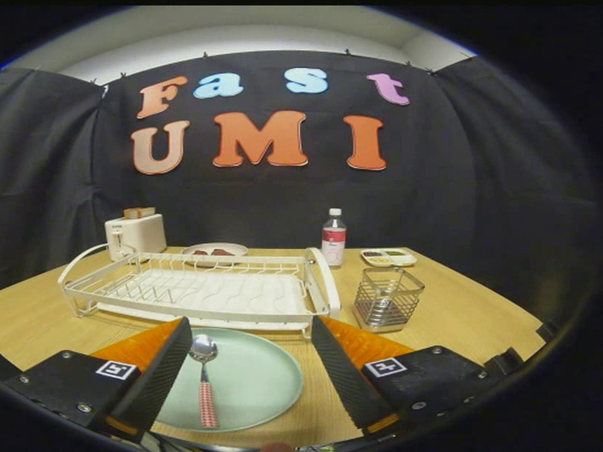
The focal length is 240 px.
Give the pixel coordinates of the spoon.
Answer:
[205, 383]

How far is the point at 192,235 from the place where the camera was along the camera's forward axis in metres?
0.851

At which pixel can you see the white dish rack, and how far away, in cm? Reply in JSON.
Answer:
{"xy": [201, 292], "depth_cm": 42.4}

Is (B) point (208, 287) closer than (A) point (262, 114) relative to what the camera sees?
Yes

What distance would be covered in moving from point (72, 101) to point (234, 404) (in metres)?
1.323

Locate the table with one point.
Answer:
(457, 317)

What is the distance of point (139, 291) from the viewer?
1.257 ft

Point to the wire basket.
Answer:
(388,299)

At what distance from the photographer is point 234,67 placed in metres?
0.756

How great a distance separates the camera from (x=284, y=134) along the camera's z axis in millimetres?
818

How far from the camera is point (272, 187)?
33.28 inches

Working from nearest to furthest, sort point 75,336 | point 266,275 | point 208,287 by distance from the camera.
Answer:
1. point 75,336
2. point 208,287
3. point 266,275

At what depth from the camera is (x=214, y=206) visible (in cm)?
84.1

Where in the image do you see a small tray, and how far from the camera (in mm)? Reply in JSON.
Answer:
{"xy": [388, 257], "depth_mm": 695}

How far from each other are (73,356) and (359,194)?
2.958 ft

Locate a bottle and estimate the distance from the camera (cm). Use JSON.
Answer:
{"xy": [333, 237], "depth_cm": 60.5}

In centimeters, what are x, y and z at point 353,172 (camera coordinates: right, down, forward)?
(19.8, -22.3, 85.8)

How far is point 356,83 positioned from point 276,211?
2.331 ft

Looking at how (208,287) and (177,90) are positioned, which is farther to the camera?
(177,90)

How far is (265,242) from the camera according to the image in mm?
875

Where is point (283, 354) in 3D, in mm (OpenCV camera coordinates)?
(-13, 173, 246)

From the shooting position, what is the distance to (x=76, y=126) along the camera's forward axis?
60.6 cm

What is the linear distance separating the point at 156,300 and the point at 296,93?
90.3cm
